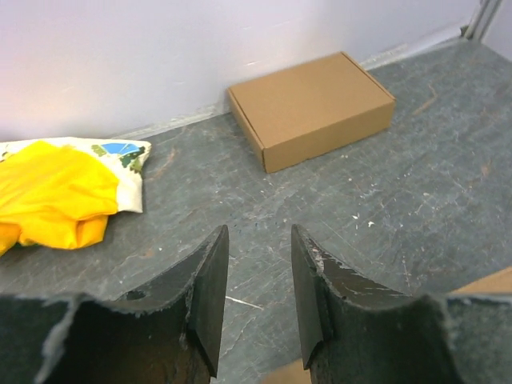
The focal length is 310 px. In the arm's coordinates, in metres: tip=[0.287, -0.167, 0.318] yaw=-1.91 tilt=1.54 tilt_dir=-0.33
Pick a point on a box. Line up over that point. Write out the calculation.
Box: at (299, 112)
Where the gripper would land: (276, 354)
Offset right in the picture ≈ 0.057 m
Offset up in the picture ≈ 0.373 m
Picture right, in the arm's axes = (cos(yaw), sin(yaw)) = (cos(-1.91), sin(-1.91)) = (-0.333, -0.943)
Picture up, in the arm's axes = (-sin(yaw), cos(yaw)) = (0.943, -0.333)
Move = offset right × picture right + offset up × picture up = 0.057 × (-0.333, -0.943) + 0.373 × (0.943, -0.333) = (0.333, -0.178) m
Target = tip + move = (0.287, -0.167) + (0.333, -0.178) = (0.620, -0.345) m
Length of the move = √(0.333² + (-0.178)²) = 0.378 m
Lined up before the move (within 0.02 m)? 0.378 ≥ 0.02, so no
